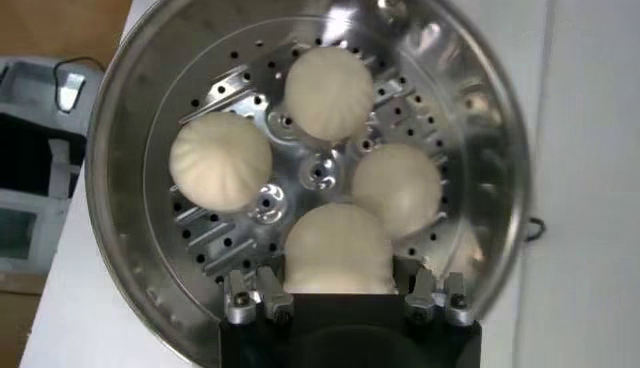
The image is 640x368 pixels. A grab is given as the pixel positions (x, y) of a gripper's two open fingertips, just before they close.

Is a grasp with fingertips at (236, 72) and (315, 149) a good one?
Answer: No

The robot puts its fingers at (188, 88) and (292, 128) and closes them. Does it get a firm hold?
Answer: No

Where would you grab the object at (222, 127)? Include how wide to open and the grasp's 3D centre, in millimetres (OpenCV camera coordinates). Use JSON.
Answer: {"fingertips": [[177, 202], [267, 126]], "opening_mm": 90, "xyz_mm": [-77, -17, 254]}

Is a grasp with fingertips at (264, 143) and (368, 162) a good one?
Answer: No

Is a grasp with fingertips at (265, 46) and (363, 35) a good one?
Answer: No

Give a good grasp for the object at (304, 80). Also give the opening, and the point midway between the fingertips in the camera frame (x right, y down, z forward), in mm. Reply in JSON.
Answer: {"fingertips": [[278, 77], [376, 117]], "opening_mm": 90, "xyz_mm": [4, -74, 278]}

